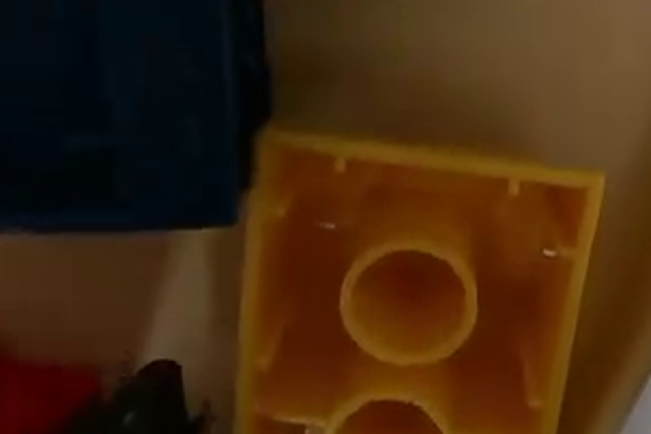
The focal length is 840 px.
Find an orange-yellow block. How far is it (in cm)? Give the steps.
Pixel: (413, 325)
Endpoints: (239, 369), (557, 408)
Span in pixels = √((557 - 239)² + (408 - 369)²) = 320 px
Actual span ≈ 3.1 cm
Distance = focal length · actual span / span in pixels = 840 · 3.1 / 320 = 8.1 cm
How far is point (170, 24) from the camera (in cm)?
6.8
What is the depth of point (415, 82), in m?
0.095
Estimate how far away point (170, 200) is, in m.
0.071
